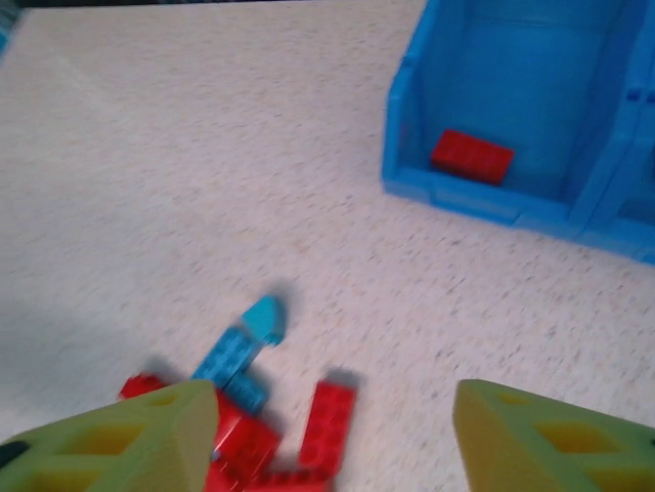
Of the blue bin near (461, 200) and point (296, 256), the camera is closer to the blue bin near (461, 200).
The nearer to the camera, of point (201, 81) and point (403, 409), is point (403, 409).
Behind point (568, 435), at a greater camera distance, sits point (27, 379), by 34 cm.
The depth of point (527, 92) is 37 cm.
